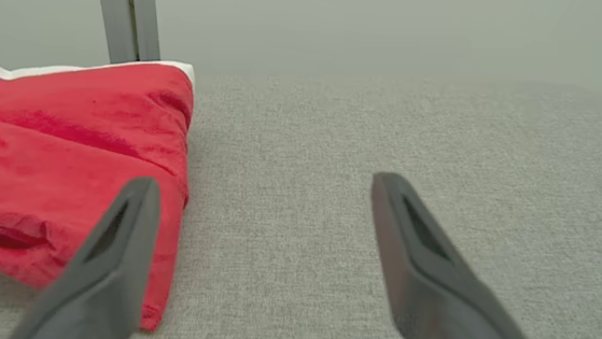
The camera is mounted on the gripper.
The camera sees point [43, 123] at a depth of 26.2 cm.
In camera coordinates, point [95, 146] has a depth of 25.6 cm.
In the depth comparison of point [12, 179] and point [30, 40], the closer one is point [12, 179].
